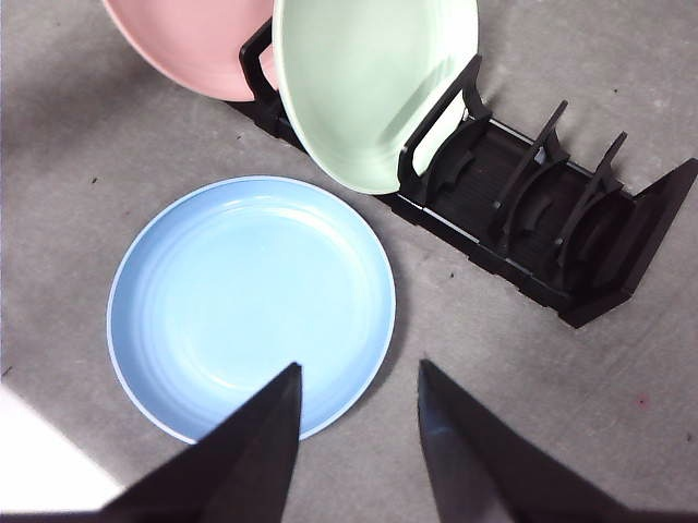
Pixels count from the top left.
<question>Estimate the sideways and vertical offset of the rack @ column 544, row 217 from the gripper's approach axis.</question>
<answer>right by 0.150 m, then down by 0.040 m</answer>
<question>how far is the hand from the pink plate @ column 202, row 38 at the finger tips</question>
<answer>0.364 m</answer>
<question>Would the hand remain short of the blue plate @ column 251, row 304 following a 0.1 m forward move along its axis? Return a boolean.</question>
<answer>true</answer>
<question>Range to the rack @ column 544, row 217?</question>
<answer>0.397 m</answer>
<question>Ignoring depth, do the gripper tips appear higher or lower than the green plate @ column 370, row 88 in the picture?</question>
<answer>lower</answer>
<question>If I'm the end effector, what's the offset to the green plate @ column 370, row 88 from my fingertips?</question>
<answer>right by 0.009 m, then up by 0.058 m, then forward by 0.293 m</answer>
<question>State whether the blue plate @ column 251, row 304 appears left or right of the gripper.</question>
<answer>left</answer>
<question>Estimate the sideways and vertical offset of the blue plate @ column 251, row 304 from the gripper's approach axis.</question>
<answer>left by 0.081 m, then down by 0.094 m</answer>
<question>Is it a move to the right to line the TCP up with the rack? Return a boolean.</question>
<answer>true</answer>
